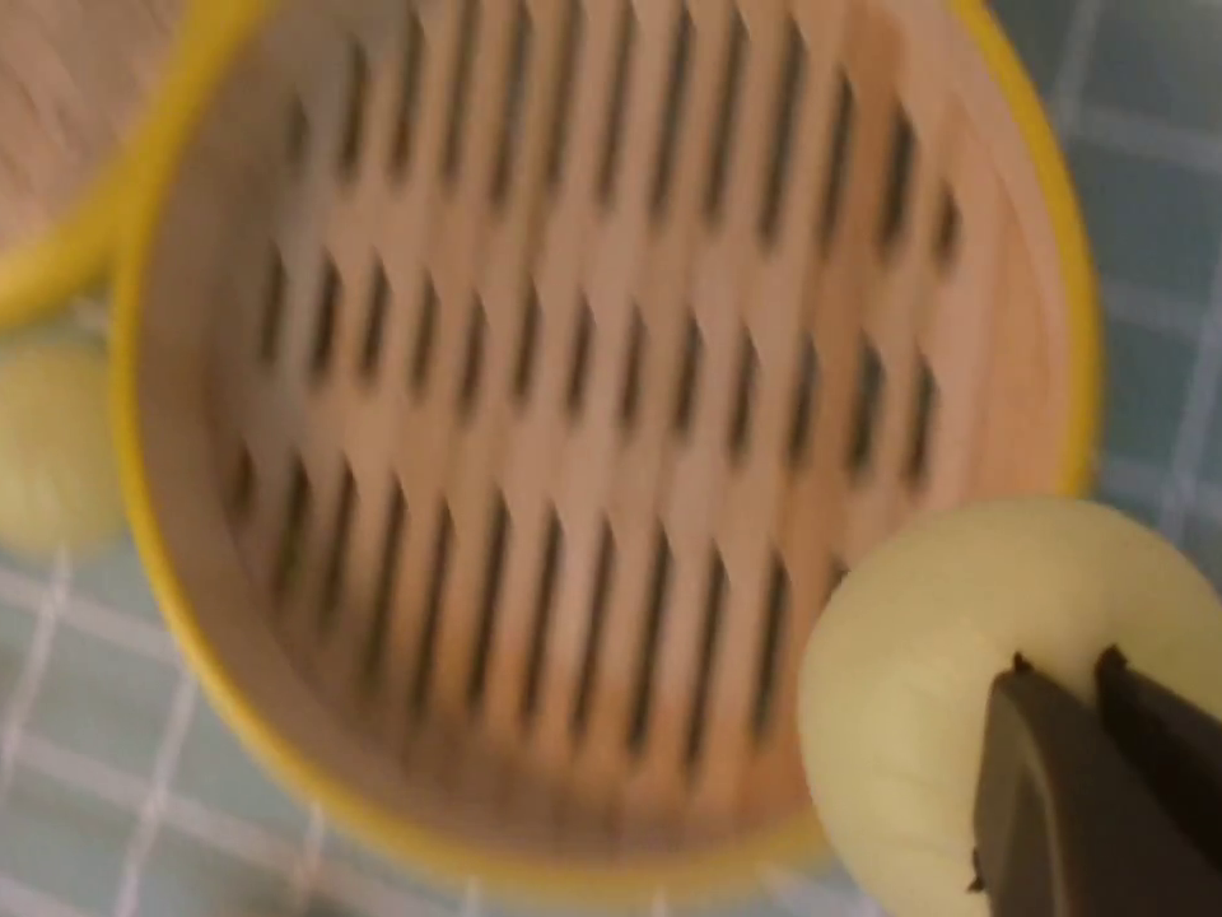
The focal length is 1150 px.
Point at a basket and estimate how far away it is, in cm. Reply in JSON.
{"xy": [606, 288], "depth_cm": 28.2}
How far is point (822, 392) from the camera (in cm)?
27.1
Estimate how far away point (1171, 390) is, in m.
0.281
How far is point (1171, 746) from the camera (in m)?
0.097
